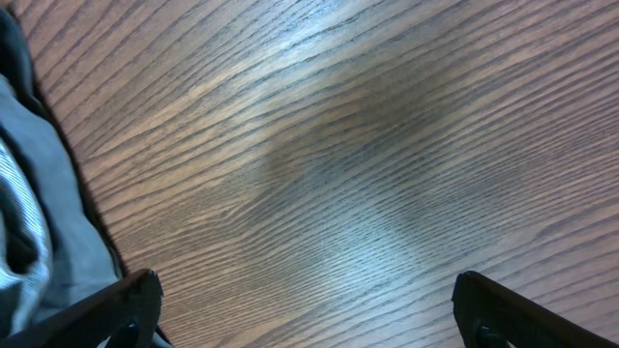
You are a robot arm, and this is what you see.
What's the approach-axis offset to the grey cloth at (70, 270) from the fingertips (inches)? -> 4.3 in.
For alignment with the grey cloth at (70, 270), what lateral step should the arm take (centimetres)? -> Left: 18.0 cm.
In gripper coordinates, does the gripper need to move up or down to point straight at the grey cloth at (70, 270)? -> Down.
